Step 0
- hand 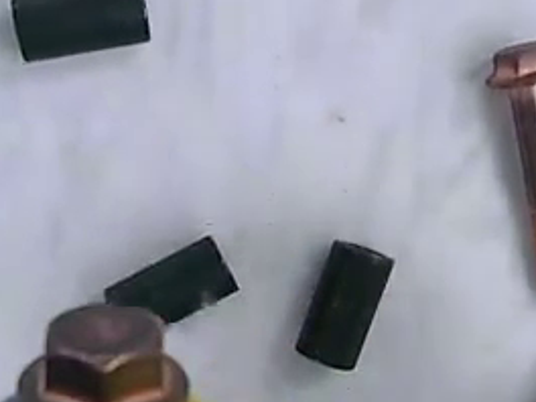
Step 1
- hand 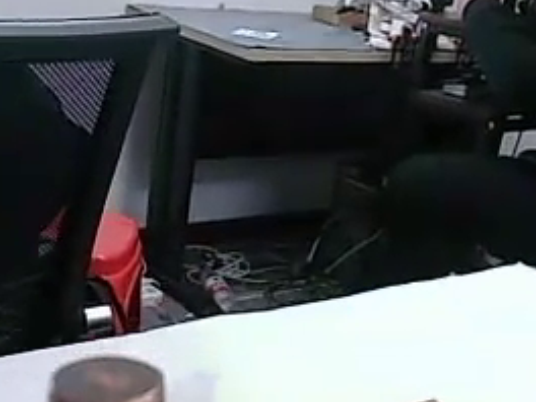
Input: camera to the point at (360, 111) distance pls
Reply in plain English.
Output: Looking through the camera, the point at (360, 111) is about 106.4 inches away.
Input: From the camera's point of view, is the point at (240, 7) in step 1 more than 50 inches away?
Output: Yes
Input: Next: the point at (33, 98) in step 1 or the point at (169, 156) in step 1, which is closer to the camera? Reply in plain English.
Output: Of the point at (33, 98) in step 1 and the point at (169, 156) in step 1, the lower depth value goes to the point at (33, 98) in step 1.
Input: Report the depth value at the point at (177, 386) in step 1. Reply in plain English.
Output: Along the camera's viewing axis, the point at (177, 386) in step 1 is 26.8 inches out.
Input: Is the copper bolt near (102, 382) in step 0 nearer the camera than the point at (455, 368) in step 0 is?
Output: Yes
